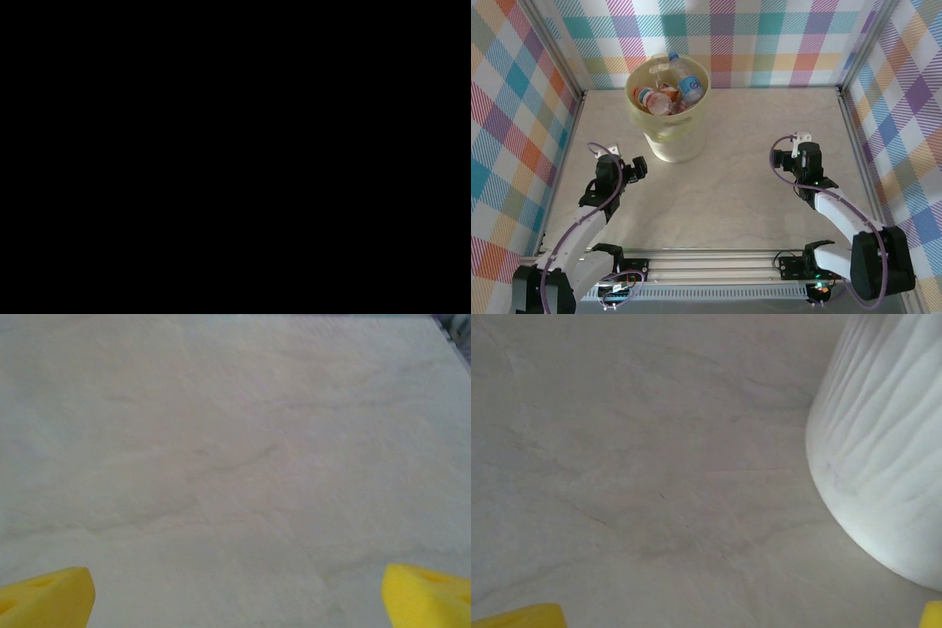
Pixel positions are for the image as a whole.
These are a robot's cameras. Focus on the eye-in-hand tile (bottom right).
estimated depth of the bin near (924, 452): 16.7 cm
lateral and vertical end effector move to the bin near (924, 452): right: 8.7 cm, then up: 1.5 cm
